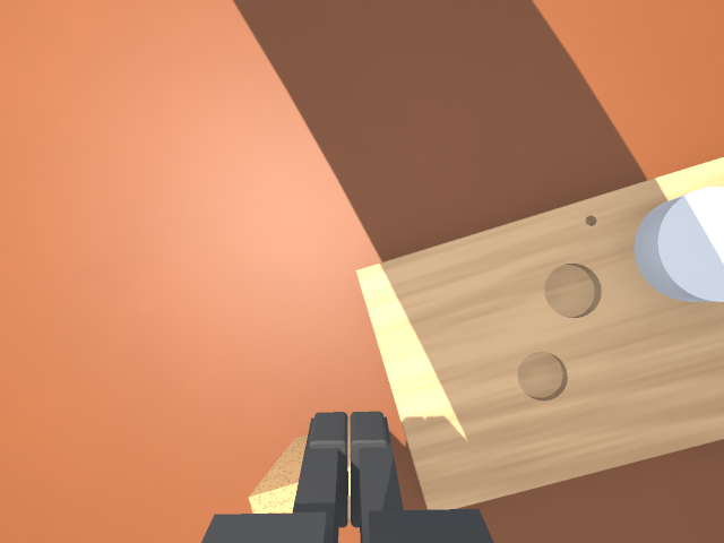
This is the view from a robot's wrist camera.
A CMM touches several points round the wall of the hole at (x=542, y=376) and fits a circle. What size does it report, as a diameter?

~2.0 centimeters.

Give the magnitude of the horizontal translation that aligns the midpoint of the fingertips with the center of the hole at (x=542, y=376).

~7.2 centimeters.

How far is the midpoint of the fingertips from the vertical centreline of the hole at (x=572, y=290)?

~9.5 centimeters.

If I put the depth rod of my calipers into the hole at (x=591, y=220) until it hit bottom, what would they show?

~0.6 centimeters.

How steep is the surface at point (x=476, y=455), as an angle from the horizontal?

~0°.

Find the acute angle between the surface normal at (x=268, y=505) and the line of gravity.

~0°.

